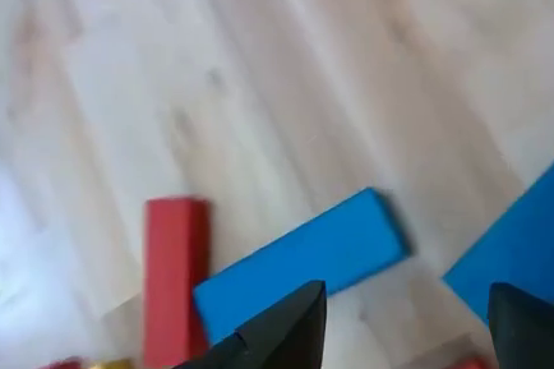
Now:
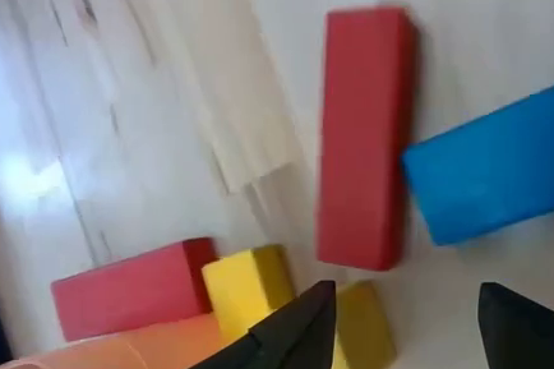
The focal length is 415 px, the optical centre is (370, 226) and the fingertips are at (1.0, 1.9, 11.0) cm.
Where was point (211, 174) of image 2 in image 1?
[79, 308]
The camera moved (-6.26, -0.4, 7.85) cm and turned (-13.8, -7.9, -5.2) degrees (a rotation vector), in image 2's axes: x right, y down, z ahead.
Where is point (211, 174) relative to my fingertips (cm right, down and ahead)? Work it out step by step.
In image 1: (79, 308)
Lens distortion: too large to triangulate
Depth ~ 16.5 cm
Right of the camera = (x - centre x) * depth / focal length = (211 - 370) * 16.5 / 415 = -6.3 cm
Down from the camera = (y - centre y) * depth / focal length = (174 - 226) * 16.5 / 415 = -2.1 cm
From the fingertips = (right, down, depth) - fingertips = (-6.3, -2.1, 16.5) - (1.0, 1.9, 11.0) = (-7.3, -4.0, 5.5) cm
Between the fingers? no
